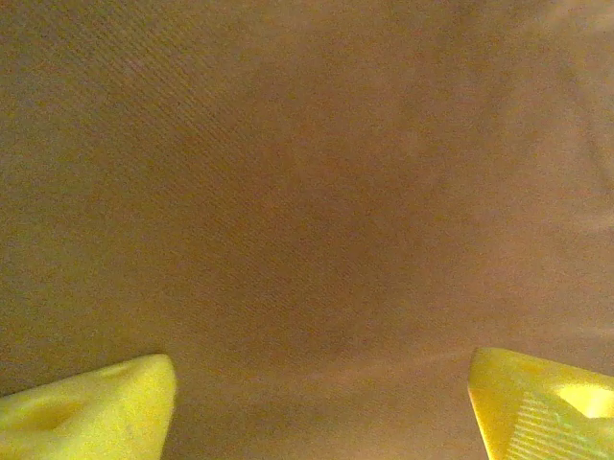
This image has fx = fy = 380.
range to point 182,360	94 mm.
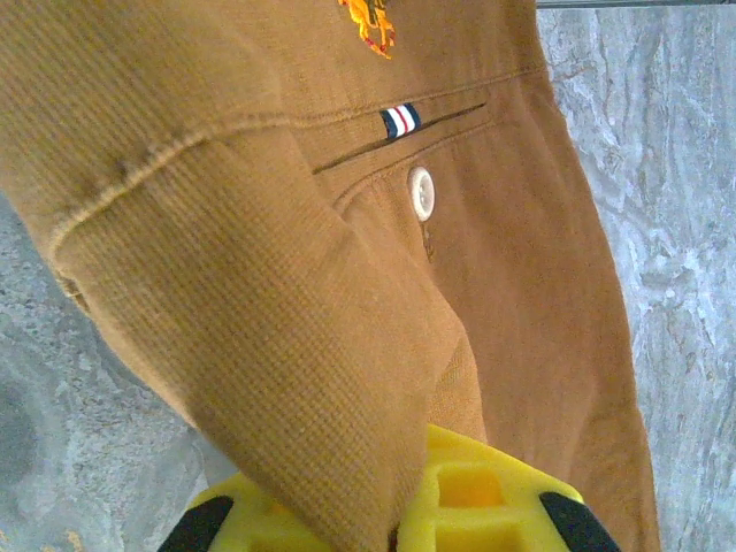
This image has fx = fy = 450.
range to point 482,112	201 mm.
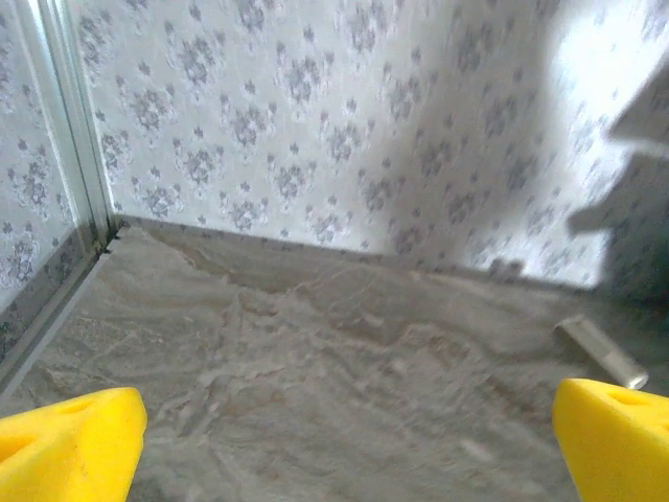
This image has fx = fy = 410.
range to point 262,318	476 mm.
